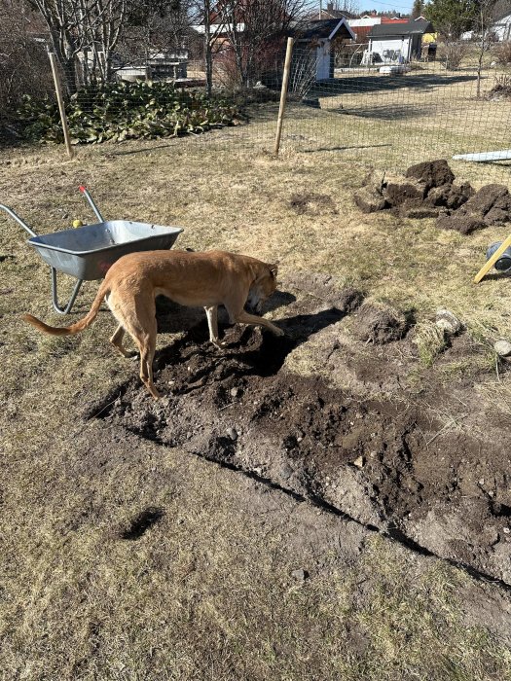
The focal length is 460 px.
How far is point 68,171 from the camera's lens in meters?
10.5

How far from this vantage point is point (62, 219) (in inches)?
312

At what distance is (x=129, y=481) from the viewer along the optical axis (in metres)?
3.08

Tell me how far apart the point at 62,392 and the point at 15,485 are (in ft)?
3.26

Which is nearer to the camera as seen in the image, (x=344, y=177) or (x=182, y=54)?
(x=344, y=177)

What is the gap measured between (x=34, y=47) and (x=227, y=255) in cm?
1551

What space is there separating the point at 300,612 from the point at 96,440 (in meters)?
1.90

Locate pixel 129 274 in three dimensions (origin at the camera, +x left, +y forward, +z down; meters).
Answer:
(1.00, 3.62, -0.52)

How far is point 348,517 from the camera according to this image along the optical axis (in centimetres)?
289

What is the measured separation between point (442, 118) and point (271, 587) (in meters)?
18.3

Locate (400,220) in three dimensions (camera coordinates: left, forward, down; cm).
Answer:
(-230, 723, -191)

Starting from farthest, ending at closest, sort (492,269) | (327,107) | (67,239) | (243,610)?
(327,107) → (492,269) → (67,239) → (243,610)

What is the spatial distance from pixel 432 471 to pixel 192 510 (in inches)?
66.8

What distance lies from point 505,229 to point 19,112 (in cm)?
1455

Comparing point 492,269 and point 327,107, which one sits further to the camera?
point 327,107

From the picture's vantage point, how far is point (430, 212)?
7.23 metres

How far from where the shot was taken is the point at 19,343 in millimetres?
4539

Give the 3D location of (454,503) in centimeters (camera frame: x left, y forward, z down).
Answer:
(-131, 300, 107)

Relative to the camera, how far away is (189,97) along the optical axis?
50.6ft

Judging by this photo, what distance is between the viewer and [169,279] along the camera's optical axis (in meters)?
3.85

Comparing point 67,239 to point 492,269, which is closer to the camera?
point 67,239

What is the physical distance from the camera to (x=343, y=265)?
592 cm

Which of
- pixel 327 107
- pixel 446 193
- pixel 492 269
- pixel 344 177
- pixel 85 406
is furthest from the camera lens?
pixel 327 107
